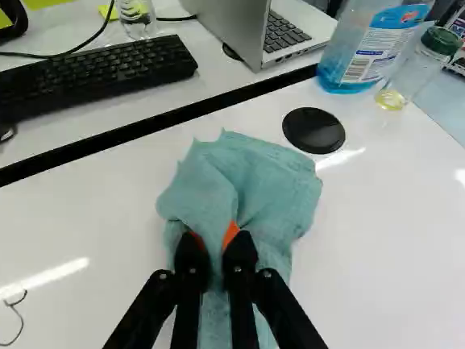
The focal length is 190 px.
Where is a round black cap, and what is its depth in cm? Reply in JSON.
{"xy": [313, 130], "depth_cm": 28.4}
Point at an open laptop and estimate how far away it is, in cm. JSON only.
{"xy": [244, 25], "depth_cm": 29.5}
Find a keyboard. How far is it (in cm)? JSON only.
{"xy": [71, 85], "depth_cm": 28.1}
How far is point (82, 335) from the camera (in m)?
0.178
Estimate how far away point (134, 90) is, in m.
0.317
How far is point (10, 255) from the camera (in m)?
0.208
